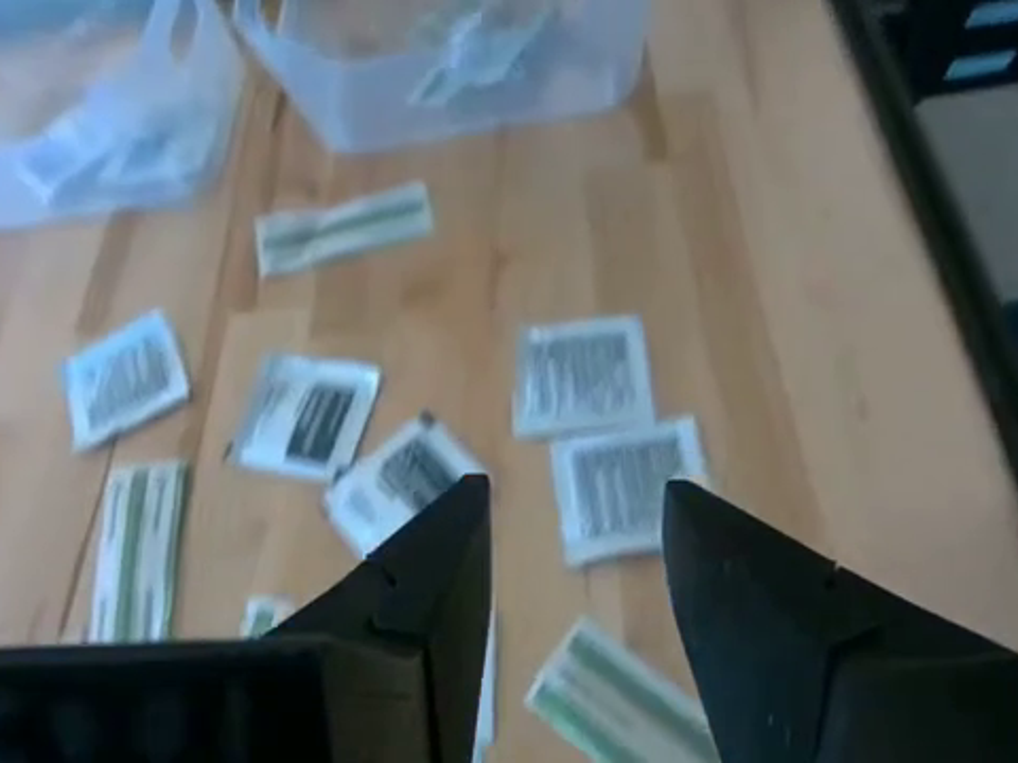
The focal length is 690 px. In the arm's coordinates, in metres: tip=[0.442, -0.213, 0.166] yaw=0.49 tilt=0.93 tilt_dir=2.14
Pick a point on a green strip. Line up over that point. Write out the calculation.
Green strip: at (584, 649)
Going straight down, the gripper lands at: (597, 676)
Offset right in the image ≈ -0.004 m
Offset up in the image ≈ 0.009 m
Image right, in the arm's axes = (cos(yaw), sin(yaw)) = (cos(0.49), sin(0.49)) = (0.882, 0.471)
Image up, in the arm's axes = (-sin(yaw), cos(yaw)) = (-0.471, 0.882)
Move = offset right × image right + offset up × image up = -0.004 × (0.882, 0.471) + 0.009 × (-0.471, 0.882) = (-0.008, 0.006) m
New position = tip + move = (0.442, -0.213) + (-0.008, 0.006) = (0.434, -0.207) m
Distance to move = √((-0.008)² + 0.006²) = 0.010 m
Lined up before moving (within 0.02 m)? 0.010 < 0.02, so yes
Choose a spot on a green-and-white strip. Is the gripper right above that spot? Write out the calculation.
Green-and-white strip: at (145, 488)
Going straight down, the gripper lands at: (597, 676)
Offset right in the image ≈ -0.189 m
Offset up in the image ≈ 0.079 m
Image right, in the arm's axes = (cos(yaw), sin(yaw)) = (cos(0.49), sin(0.49)) = (0.882, 0.471)
Image up, in the arm's axes = (-sin(yaw), cos(yaw)) = (-0.471, 0.882)
Move = offset right × image right + offset up × image up = -0.189 × (0.882, 0.471) + 0.079 × (-0.471, 0.882) = (-0.204, -0.019) m
New position = tip + move = (0.442, -0.213) + (-0.204, -0.019) = (0.238, -0.232) m
Distance to move = √((-0.204)² + (-0.019)²) = 0.205 m
Lined up (within 0.02 m)? 0.205 ≥ 0.02, so no
